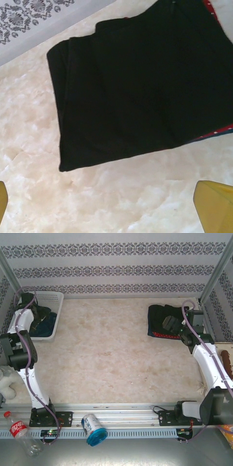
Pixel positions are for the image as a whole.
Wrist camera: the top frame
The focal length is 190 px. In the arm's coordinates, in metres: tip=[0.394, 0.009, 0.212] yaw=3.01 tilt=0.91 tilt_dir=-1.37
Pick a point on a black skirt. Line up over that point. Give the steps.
Black skirt: at (148, 83)
Where the gripper would land: (156, 195)
Offset right in the picture: about 0.017 m, ignoring height (the point only appears left of the landing spot because of the viewpoint)
Offset up in the picture: about 0.126 m
Picture right, in the arm's axes = (cos(yaw), sin(yaw)) = (cos(3.01), sin(3.01)) = (-0.991, 0.131)
Picture up, in the arm's axes = (-sin(yaw), cos(yaw)) = (-0.131, -0.991)
Move = offset right * picture right + offset up * picture up = 0.017 * (-0.991, 0.131) + 0.126 * (-0.131, -0.991) = (-0.033, -0.123) m
Goal = tip + move = (0.394, 0.009) + (-0.033, -0.123) = (0.361, -0.114) m
Distance to move = sqrt((-0.033)^2 + (-0.123)^2) = 0.127 m
Lined up already (within 0.02 m)? 0.127 >= 0.02, so no
